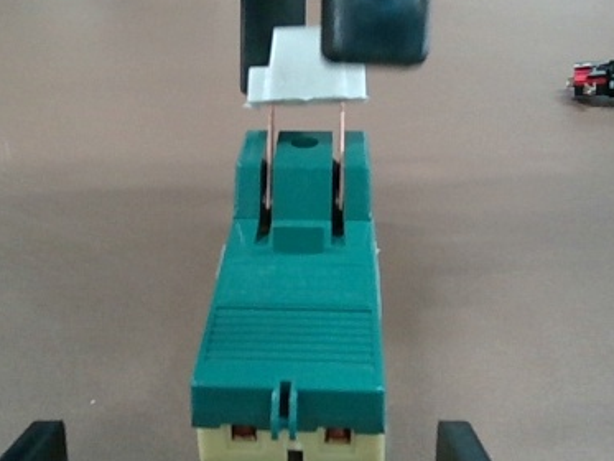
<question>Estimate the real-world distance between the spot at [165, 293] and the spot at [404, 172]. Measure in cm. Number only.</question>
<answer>12.9</answer>
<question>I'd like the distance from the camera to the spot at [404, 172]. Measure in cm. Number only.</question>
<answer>29.4</answer>
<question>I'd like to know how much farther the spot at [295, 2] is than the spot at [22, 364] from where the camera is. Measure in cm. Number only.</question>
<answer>3.1</answer>
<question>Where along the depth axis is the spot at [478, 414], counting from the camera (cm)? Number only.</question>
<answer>17.1</answer>
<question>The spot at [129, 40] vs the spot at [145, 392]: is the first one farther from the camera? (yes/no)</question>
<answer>yes</answer>
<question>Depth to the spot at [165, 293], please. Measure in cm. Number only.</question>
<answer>21.8</answer>
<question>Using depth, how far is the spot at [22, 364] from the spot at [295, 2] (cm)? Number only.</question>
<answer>14.7</answer>
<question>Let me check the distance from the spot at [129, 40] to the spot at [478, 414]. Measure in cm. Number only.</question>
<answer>42.5</answer>
